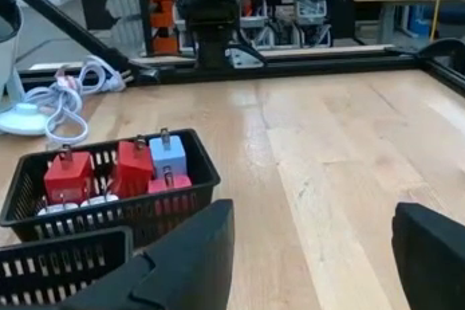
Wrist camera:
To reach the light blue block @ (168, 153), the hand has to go left.
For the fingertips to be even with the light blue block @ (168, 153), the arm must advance 242 mm.
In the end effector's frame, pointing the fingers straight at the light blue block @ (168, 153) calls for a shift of 98 mm to the left and 83 mm down.
